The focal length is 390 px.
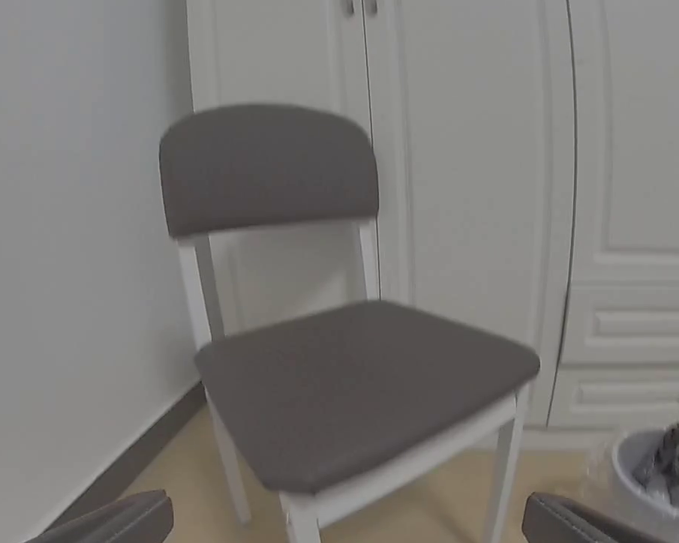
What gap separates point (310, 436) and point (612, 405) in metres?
0.820

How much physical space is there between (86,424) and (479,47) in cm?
112.8

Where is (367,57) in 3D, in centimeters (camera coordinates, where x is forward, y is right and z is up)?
(72.1, 5.3, 42.4)

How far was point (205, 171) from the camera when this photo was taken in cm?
56.9

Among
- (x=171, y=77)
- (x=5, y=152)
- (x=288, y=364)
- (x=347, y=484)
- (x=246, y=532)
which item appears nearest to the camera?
(x=347, y=484)

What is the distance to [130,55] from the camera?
88.8 centimetres

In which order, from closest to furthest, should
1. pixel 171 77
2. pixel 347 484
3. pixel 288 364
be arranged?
1. pixel 347 484
2. pixel 288 364
3. pixel 171 77

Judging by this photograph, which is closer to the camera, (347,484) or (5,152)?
(347,484)

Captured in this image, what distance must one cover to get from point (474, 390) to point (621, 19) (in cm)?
76.8

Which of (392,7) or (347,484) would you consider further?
(392,7)

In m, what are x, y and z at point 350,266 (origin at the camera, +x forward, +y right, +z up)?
(0.833, 0.022, 0.011)

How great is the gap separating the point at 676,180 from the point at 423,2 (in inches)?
24.20

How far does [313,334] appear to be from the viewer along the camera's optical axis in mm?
588

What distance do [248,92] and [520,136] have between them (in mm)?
560

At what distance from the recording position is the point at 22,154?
2.026 feet

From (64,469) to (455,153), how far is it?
1033 mm

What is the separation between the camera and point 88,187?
788 mm

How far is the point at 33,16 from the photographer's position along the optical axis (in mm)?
595

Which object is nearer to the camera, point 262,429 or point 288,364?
point 262,429

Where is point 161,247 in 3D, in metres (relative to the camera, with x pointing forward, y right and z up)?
(1.036, -0.496, 0.072)

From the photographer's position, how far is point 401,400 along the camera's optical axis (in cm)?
38.8

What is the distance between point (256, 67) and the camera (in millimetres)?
773

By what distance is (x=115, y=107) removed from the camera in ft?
2.806
